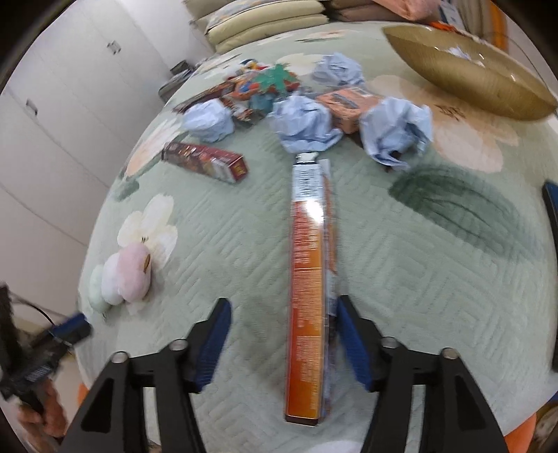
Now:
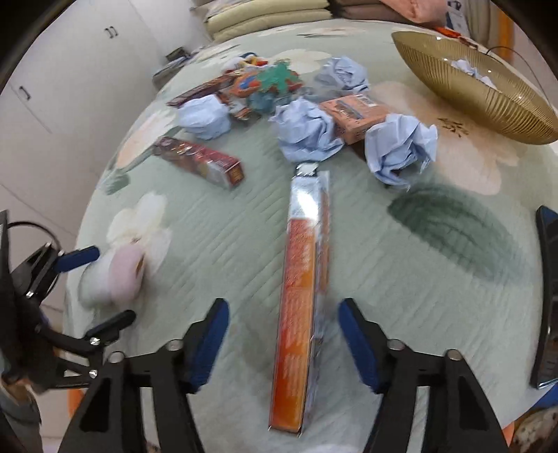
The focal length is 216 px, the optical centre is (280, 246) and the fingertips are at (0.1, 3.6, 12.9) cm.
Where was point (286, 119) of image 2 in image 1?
[283, 113]
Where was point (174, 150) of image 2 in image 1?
[181, 153]
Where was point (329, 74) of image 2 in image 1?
[324, 70]
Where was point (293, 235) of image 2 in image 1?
[295, 217]
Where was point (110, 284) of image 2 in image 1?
[119, 285]
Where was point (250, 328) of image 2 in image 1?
[257, 318]
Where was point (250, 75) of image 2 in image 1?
[249, 79]
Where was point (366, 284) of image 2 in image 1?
[373, 265]
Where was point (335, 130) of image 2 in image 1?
[332, 121]
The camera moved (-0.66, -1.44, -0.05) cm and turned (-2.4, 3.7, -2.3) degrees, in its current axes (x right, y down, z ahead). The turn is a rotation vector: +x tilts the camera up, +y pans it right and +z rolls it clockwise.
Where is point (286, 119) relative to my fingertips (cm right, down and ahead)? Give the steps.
In image 1: (283, 113)
Lens distortion: too large to triangulate
Depth by eye ≈ 13.9 cm
Right of the camera ≈ 0.4 cm
Down from the camera ≈ -9.4 cm
From the fingertips = (right, down, depth) - fingertips = (0.4, -9.4, 13.9) - (0.1, 3.6, 12.9) = (0.3, -13.0, 1.0) cm
Is that point where the fingertips would close? no
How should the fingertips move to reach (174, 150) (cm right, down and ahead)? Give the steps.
In image 1: (181, 153)
Lens distortion: large, but it has little effect on this depth
Without the rotation = (181, 153) rotated by (2.4, -3.7, 2.3) degrees = (166, 134)
Disparity in y = 134 - 150 = -16 px
Pixels from centre = 134 - 246 = -112 px
Depth = (focal length · move down - pixels from centre · move ahead) / disparity = (216 · (-1.44) - (-112) · (-0.05)) / (-16) = (-311.04 - 5.6) / (-16) = -316.64 / (-16) = 19.8 cm
Right of the camera ≈ -11.6 cm
Down from the camera ≈ -10.5 cm
From the fingertips = (right, down, depth) - fingertips = (-11.6, -10.5, 19.8) - (0.1, 3.6, 12.9) = (-11.7, -14.1, 6.9) cm
Is that point where the fingertips would close? no
